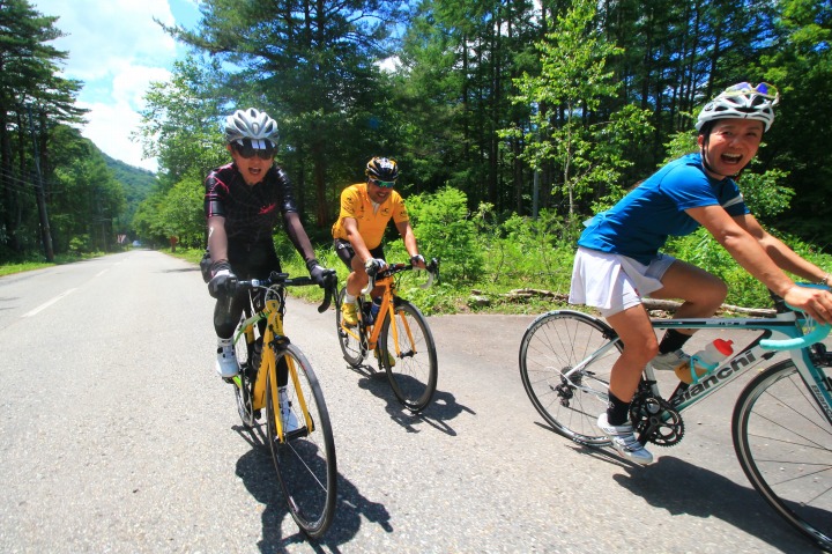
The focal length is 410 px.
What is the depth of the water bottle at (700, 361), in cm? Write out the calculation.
Endpoints: (679, 379), (732, 341)
True span ≈ 38.3 cm
Span in pixels = sqrt((732 - 679)^2 + (379 - 341)^2) = 65 px
Distance = focal length * true span / span in pixels = 410 * 38.3 / 65 = 241.6 cm
